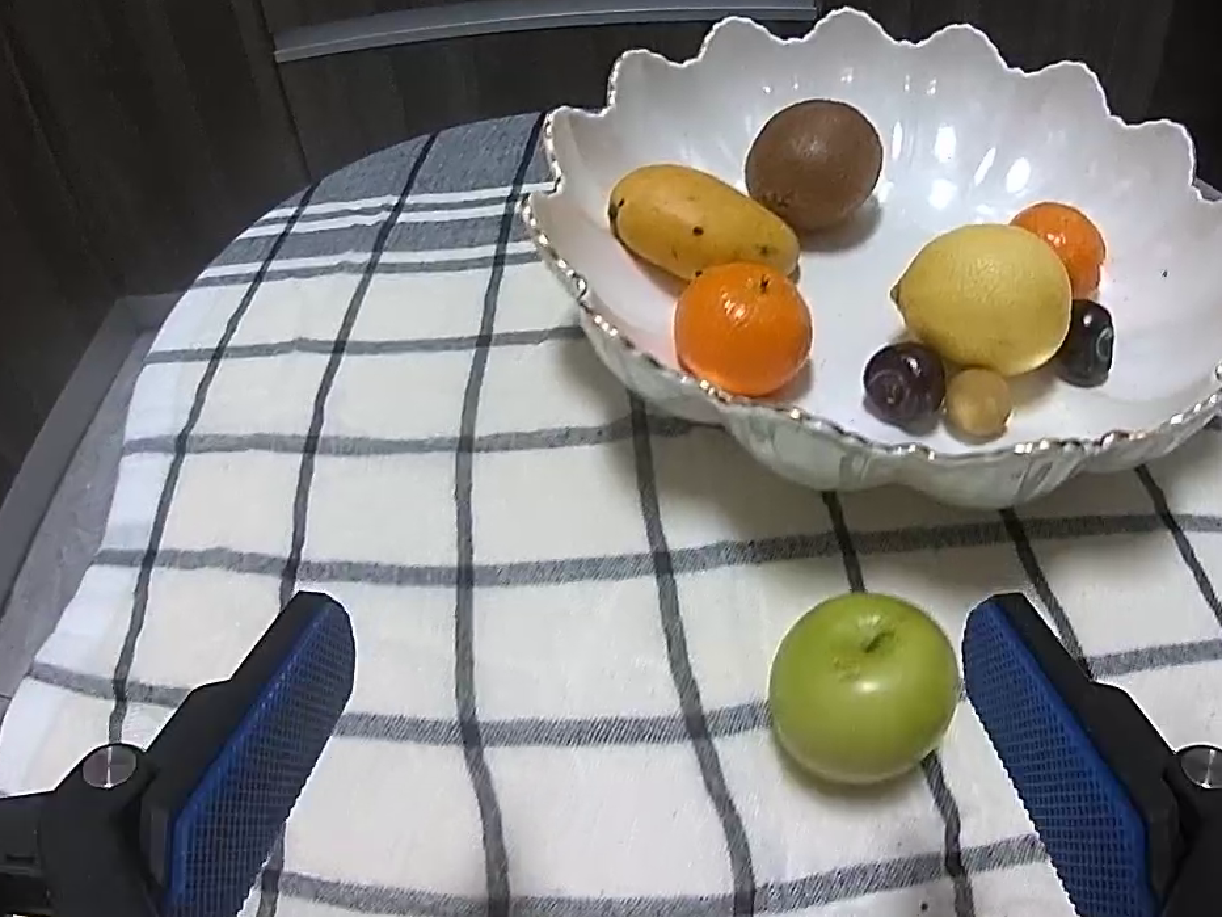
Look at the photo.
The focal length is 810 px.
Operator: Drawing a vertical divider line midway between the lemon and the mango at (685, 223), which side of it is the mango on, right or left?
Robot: left
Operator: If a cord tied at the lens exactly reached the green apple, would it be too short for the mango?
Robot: yes
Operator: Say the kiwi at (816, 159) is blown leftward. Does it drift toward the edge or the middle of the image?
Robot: the middle
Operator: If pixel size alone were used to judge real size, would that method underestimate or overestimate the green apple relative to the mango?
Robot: overestimate
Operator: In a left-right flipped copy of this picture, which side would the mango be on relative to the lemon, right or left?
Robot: right
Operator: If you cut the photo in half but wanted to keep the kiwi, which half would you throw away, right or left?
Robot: left
